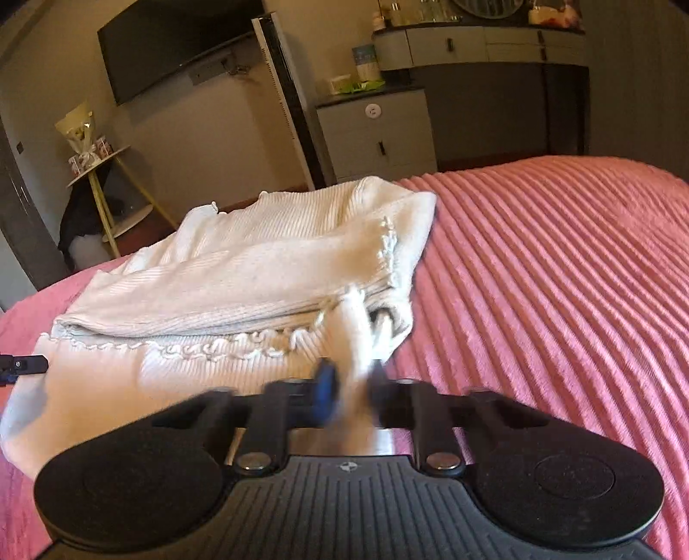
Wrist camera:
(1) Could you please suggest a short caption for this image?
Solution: Folded cream garment on a pink bed
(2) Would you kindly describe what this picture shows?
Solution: A black gripper is in the foreground in front of a folded cream garment lying on a pink ribbed bedspread, with furniture and a wall-mounted screen in the background of the room.
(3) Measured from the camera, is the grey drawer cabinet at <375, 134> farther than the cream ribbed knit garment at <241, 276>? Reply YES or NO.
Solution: YES.
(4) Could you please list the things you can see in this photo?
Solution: There is a cream knit garment, a pink ribbed bedspread, a wall-mounted screen, grey cabinets with drawers, a small stand with shelves, and a black gripper.
